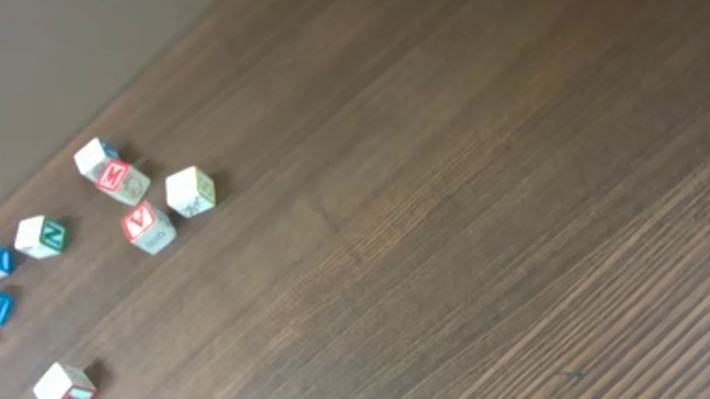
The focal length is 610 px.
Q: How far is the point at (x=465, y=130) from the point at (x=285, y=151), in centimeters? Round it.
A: Somewhere around 17 cm.
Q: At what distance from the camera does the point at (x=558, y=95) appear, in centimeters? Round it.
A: 47 cm.
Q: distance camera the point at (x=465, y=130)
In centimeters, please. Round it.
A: About 49 cm.
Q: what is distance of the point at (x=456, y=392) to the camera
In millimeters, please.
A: The depth is 390 mm.
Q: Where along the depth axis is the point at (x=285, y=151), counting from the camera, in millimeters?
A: The camera is 553 mm from the point at (x=285, y=151).
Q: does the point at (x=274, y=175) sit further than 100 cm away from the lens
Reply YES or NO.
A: NO.
